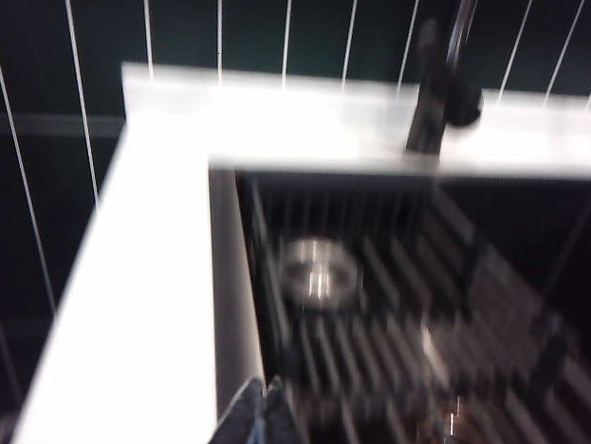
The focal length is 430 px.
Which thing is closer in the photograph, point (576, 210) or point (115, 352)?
point (115, 352)

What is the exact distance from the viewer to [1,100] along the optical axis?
0.48 metres

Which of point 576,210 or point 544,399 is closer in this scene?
point 544,399

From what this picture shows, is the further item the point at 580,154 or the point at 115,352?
the point at 580,154

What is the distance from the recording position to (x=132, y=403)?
203 millimetres

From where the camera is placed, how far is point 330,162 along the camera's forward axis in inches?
18.56

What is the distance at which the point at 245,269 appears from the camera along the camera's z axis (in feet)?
0.95

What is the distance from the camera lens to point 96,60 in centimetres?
48.5

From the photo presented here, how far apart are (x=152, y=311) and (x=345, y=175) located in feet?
0.80

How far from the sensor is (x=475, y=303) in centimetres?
38.2

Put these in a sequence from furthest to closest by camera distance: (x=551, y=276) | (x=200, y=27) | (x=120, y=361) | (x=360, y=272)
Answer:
(x=551, y=276), (x=200, y=27), (x=360, y=272), (x=120, y=361)

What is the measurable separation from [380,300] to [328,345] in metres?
0.08

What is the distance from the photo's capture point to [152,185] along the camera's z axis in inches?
15.20

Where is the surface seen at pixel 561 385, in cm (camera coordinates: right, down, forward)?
(18.3, 11.3, 29.3)

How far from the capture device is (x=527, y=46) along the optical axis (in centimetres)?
57.5

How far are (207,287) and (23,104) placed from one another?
1.219 feet

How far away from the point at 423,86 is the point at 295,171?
0.637ft

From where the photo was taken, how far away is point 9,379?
683 mm

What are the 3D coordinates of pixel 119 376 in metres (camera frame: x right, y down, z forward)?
(-0.087, 0.076, 0.215)

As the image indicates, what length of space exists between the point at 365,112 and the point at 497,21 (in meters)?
0.20

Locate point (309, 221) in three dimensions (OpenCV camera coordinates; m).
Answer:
(0.015, -0.001, 0.456)

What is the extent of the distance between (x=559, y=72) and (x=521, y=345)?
0.46m

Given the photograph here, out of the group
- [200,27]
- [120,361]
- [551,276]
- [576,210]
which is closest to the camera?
[120,361]
